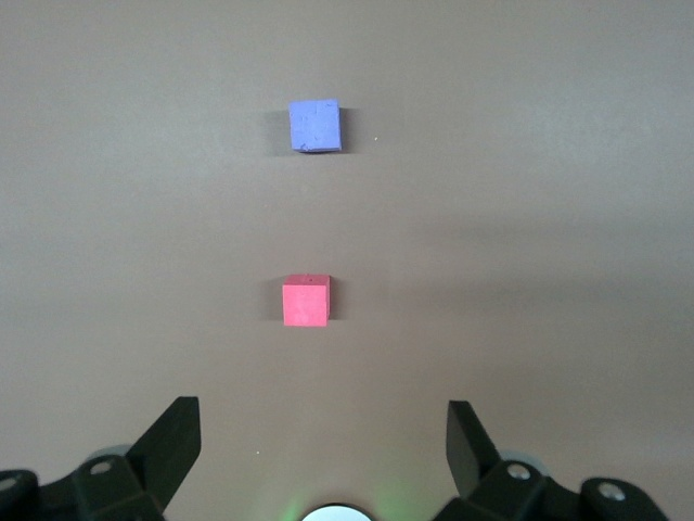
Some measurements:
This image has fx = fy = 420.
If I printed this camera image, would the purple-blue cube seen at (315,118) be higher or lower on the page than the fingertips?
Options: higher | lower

higher

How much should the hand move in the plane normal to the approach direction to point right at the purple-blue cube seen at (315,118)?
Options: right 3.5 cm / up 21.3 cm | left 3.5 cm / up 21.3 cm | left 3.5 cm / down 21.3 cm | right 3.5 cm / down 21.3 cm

left 3.5 cm / up 21.3 cm

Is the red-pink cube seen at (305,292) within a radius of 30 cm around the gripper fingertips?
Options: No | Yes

No

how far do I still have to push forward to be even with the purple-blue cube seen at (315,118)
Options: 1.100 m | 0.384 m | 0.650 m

0.384 m

